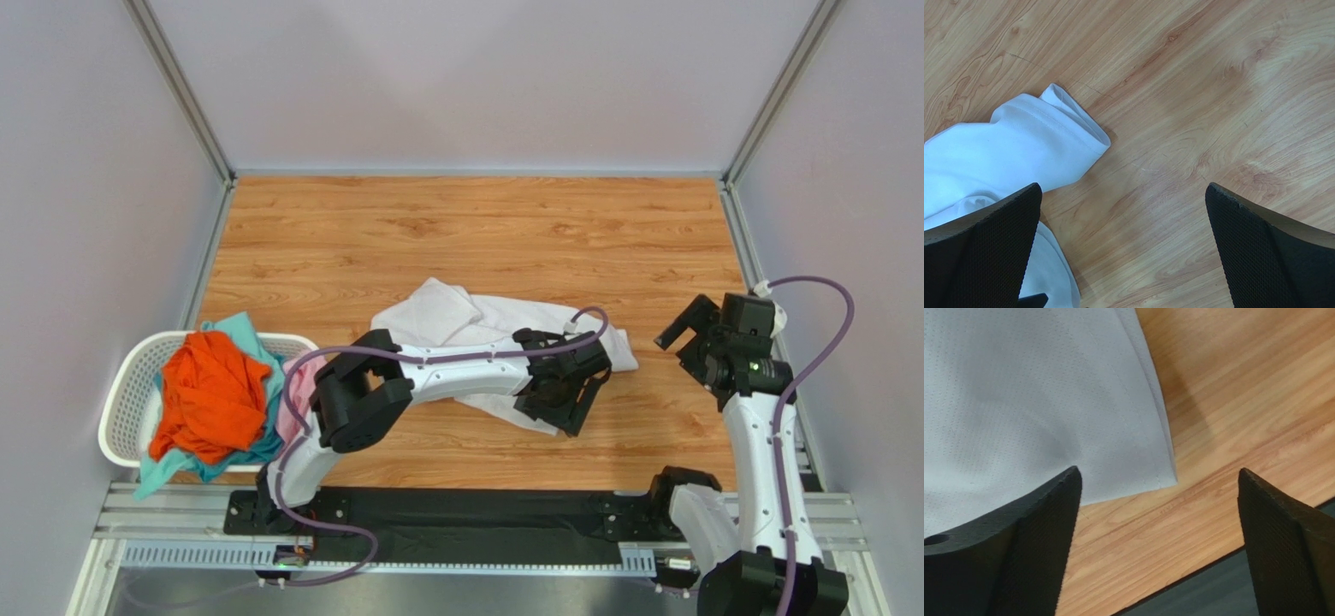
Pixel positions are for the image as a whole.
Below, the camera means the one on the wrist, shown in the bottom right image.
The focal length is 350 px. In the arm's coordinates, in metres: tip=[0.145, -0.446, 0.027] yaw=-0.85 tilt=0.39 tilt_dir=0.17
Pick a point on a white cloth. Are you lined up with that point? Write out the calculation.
White cloth: at (974, 372)
Going straight down, the gripper lands at: (1151, 452)
Offset right in the picture ≈ -0.066 m
Offset up in the picture ≈ 0.046 m
Picture right, in the arm's axes = (cos(yaw), sin(yaw)) = (cos(-0.85), sin(-0.85)) = (0.660, -0.751)
Picture up, in the arm's axes = (-sin(yaw), cos(yaw)) = (0.751, 0.660)
Move = offset right × picture right + offset up × picture up = -0.066 × (0.660, -0.751) + 0.046 × (0.751, 0.660) = (-0.009, 0.080) m
Goal = tip + move = (0.145, -0.446) + (-0.009, 0.080) = (0.136, -0.366) m
Distance to move = √((-0.009)² + 0.080²) = 0.081 m
Lined up (within 0.02 m)? 0.081 ≥ 0.02, so no
